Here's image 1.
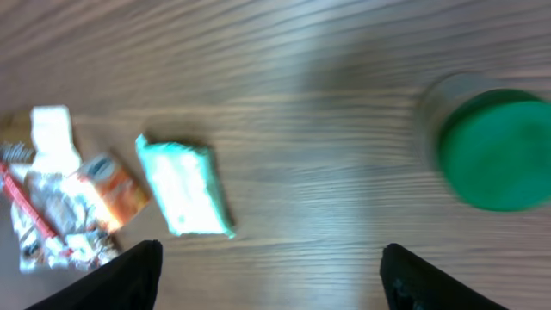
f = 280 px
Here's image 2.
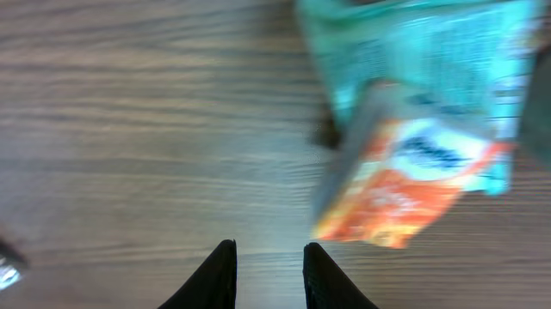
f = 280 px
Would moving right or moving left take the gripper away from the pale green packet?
left
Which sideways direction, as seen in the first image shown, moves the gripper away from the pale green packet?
right
